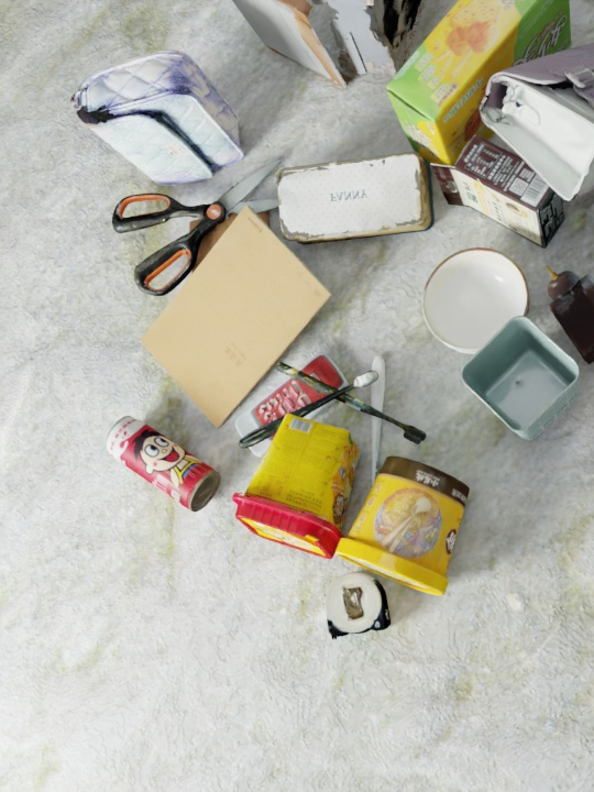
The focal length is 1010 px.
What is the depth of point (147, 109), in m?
1.109
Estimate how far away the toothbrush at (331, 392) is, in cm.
110.5
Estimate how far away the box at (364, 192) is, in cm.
113.2
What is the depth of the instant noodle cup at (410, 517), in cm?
103.5
